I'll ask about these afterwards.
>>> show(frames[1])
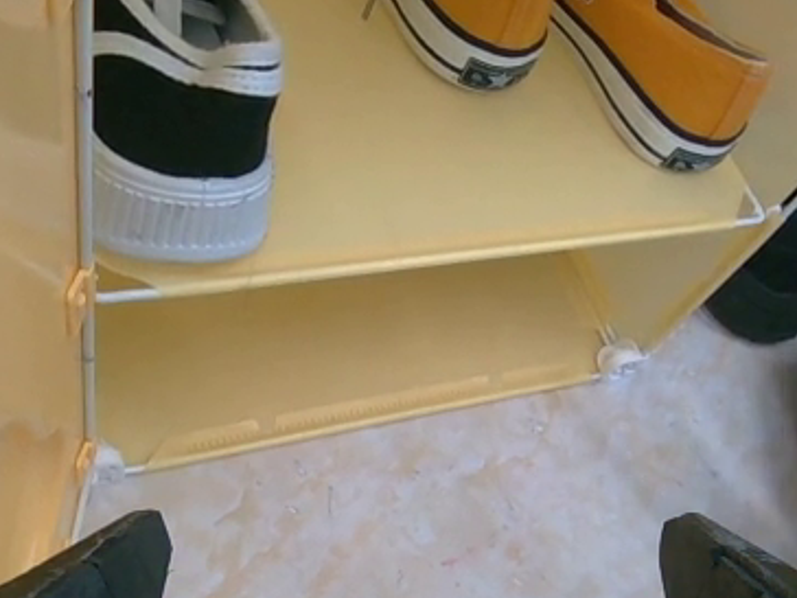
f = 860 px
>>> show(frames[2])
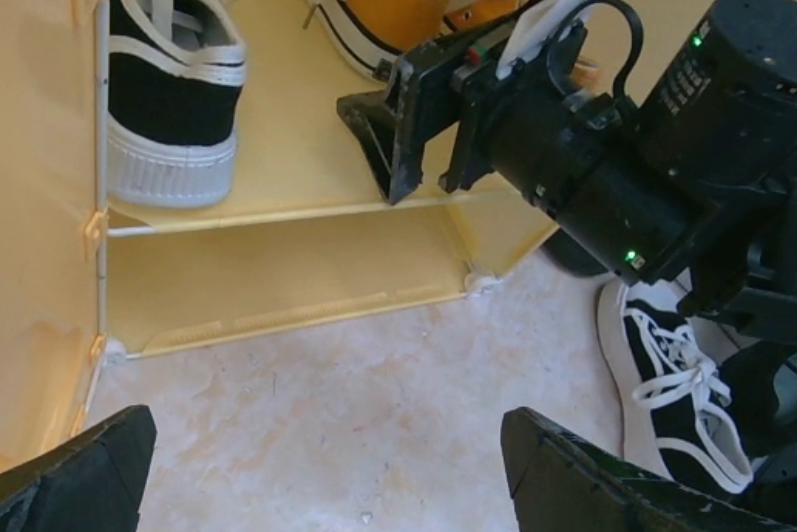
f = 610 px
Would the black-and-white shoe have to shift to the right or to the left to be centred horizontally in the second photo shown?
Left.
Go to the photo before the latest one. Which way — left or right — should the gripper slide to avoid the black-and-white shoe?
Right.
